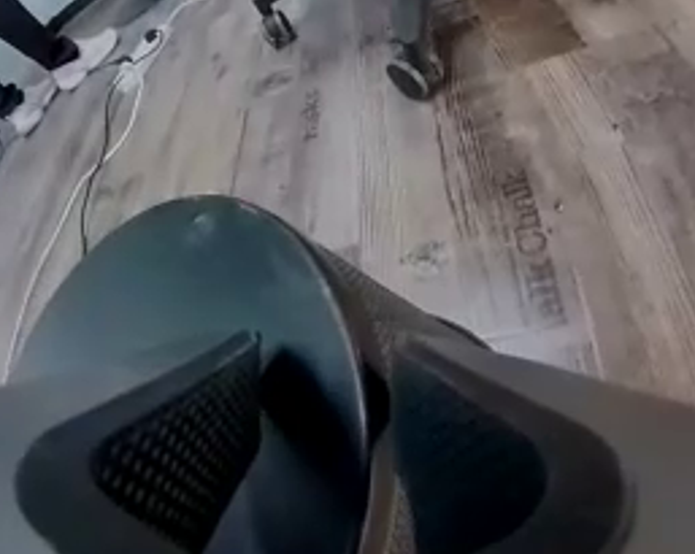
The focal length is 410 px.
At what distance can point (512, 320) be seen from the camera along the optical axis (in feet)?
1.163

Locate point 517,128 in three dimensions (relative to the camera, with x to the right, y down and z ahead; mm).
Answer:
(188, -152, 406)

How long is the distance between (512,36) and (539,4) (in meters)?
0.074

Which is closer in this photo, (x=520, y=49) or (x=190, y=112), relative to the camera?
(x=520, y=49)

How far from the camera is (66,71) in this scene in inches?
42.02

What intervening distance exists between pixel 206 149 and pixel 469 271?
18.66 inches

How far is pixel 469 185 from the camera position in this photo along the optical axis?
1.353 ft

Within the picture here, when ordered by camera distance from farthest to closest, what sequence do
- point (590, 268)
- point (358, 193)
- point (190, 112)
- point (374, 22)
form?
1. point (190, 112)
2. point (374, 22)
3. point (358, 193)
4. point (590, 268)

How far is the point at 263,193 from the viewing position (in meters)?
0.539

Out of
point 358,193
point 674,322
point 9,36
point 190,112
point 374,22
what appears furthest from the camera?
point 9,36

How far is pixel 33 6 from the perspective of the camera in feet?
5.485

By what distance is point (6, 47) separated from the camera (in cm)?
157.0

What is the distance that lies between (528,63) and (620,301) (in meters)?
0.294

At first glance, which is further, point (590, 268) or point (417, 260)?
point (417, 260)

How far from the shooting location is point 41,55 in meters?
0.970

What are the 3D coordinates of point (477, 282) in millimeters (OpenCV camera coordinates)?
(119, 8, 378)

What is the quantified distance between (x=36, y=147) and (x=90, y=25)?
891 millimetres

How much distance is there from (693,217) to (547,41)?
0.273 m

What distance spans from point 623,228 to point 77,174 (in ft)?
3.343

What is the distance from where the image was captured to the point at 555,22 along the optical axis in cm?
42.1

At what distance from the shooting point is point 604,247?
33.5 centimetres

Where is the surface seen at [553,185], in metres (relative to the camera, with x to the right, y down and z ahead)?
(0.201, -0.080, 0.371)

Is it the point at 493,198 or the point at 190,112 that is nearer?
the point at 493,198
